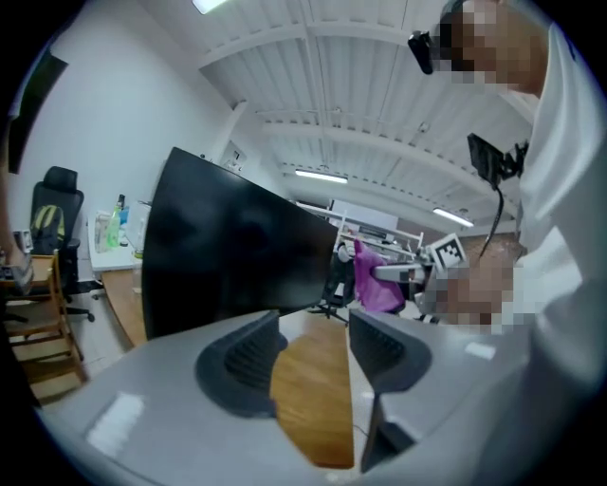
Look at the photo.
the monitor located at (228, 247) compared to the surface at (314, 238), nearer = The monitor located at (228, 247).
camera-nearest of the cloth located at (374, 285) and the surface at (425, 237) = The cloth located at (374, 285).
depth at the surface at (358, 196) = 3.468 m.
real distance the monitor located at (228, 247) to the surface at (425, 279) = 0.384 m.
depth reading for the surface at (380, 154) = 2.087 m.
